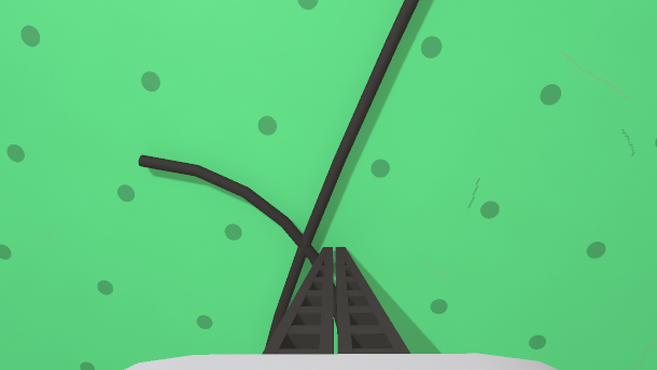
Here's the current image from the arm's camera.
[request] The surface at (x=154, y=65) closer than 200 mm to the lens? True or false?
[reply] true
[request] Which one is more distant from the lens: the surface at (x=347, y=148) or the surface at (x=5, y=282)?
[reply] the surface at (x=5, y=282)
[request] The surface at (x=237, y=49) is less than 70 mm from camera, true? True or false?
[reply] false
